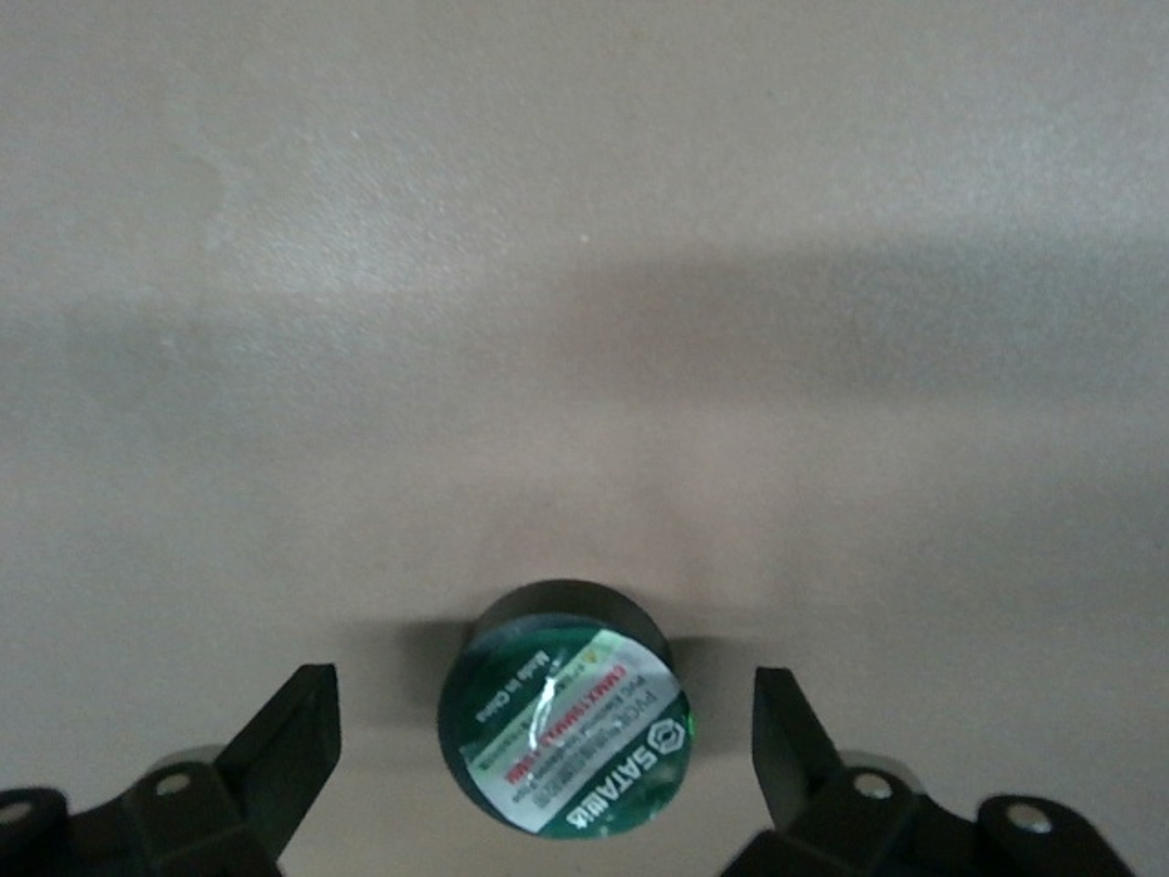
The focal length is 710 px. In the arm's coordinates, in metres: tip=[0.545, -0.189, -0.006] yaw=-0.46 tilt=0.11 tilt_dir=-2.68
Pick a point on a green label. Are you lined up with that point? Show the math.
Green label: at (570, 735)
Going straight down, the gripper lands at: (545, 714)
Gap right in the image ≈ 0.007 m
Gap up in the image ≈ 0.006 m (measured parallel to the ground, though from here the point appears below the landing spot)
Image right, in the arm's axes = (cos(yaw), sin(yaw)) = (cos(-0.46), sin(-0.46)) = (0.896, -0.444)
Image up, in the arm's axes = (-sin(yaw), cos(yaw)) = (0.444, 0.896)
Move = gap right * image right + gap up * image up = 0.007 * (0.896, -0.444) + 0.006 * (0.444, 0.896) = (0.009, 0.002) m
New position = tip + move = (0.545, -0.189) + (0.009, 0.002) = (0.554, -0.187) m
Length of the move = sqrt(0.009^2 + 0.002^2) = 0.009 m
Lined up (within 0.02 m)? 0.009 < 0.02, so yes
